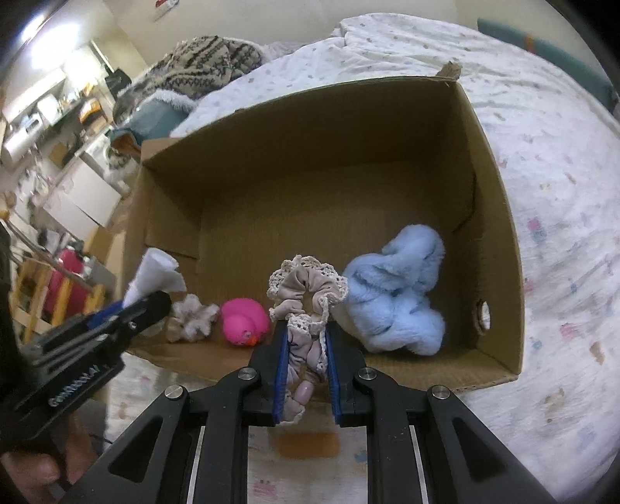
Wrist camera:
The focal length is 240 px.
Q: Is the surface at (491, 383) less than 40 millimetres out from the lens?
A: no
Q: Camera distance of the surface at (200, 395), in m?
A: Depth: 0.071 metres.
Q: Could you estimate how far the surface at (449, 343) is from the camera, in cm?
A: I'd say 16.0 centimetres.
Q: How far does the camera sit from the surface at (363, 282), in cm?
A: 15.3 centimetres or so.
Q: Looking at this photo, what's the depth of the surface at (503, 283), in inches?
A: 3.8 inches from the camera.
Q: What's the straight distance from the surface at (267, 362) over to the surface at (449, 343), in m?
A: Roughly 0.150 metres in a straight line.
